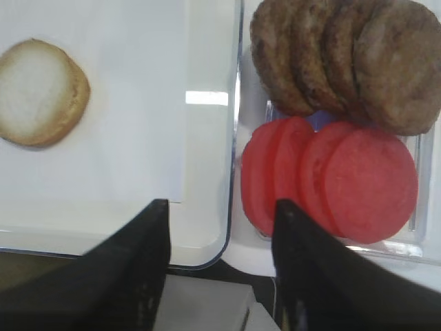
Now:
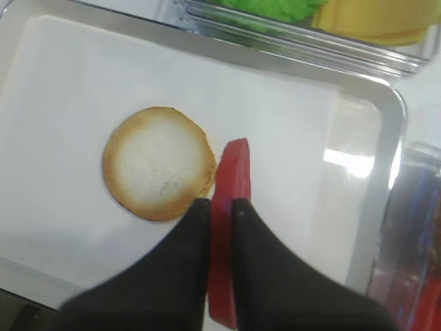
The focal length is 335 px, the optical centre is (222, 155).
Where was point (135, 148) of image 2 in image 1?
[7, 83]
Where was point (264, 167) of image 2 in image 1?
[133, 73]
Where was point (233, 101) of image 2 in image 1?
[94, 18]
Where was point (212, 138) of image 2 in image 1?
[81, 59]
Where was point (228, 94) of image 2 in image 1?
[88, 13]
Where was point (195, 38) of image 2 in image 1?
out of view
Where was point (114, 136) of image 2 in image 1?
out of view
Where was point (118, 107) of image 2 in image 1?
out of view
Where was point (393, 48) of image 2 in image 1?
out of view
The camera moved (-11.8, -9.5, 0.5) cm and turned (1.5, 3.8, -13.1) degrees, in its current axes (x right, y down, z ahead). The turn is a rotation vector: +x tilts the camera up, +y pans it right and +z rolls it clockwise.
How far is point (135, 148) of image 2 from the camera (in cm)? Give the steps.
In image 1: (7, 83)
Lens distortion: small
Corrected for the turn = (7, 83) rotated by (-1.5, -3.8, 13.1) degrees = (-2, 38)
Shift in x = -2 − 135 = -137 px
Pixels from centre = -2 − 222 = -224 px
Depth = (focal length × move right − pixels from centre × move ahead) ÷ shift = (335 × (-11.8) − (-224) × 0.5) ÷ (-137) = (-3953 − (-112)) ÷ (-137) = -3841 ÷ (-137) = 28.0 cm
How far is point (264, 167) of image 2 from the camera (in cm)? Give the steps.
In image 1: (133, 73)
Lens distortion: small
Corrected for the turn = (133, 73) rotated by (-1.5, -3.8, 13.1) degrees = (130, 60)
Shift in x = 130 − 264 = -134 px
Pixels from centre = 130 − 222 = -92 px
Depth = (focal length × move right − pixels from centre × move ahead) ÷ shift = (335 × (-11.8) − (-92) × 0.5) ÷ (-134) = (-3953 − (-46)) ÷ (-134) = -3907 ÷ (-134) = 29.2 cm
